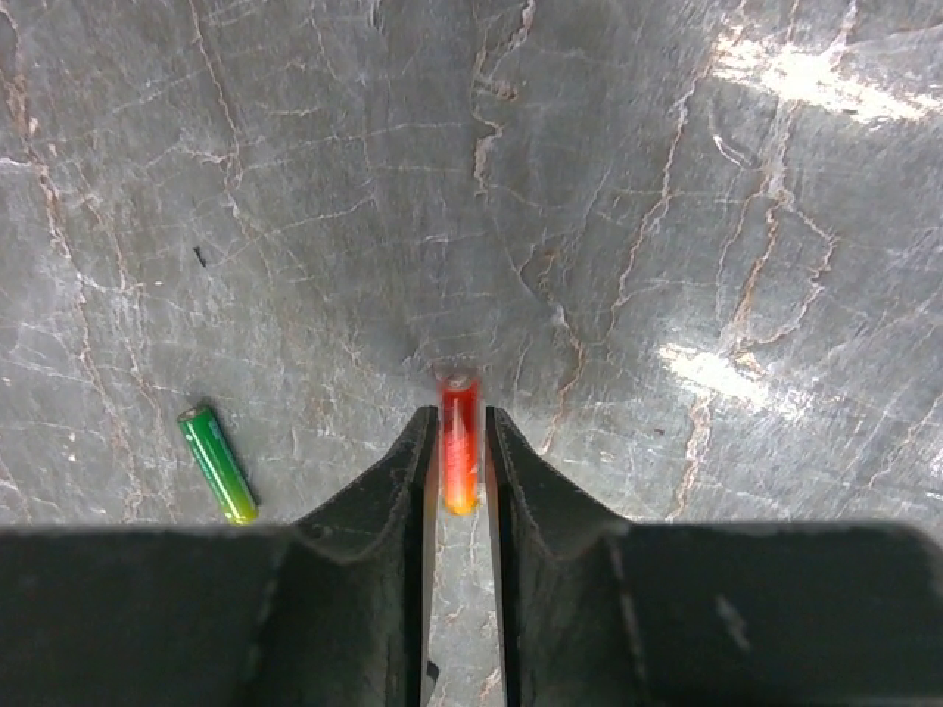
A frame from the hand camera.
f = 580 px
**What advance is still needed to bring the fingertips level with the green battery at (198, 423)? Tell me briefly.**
About 1.7 centimetres, forward only.

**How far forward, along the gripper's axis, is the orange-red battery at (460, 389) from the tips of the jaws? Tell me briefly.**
About 1.1 centimetres.

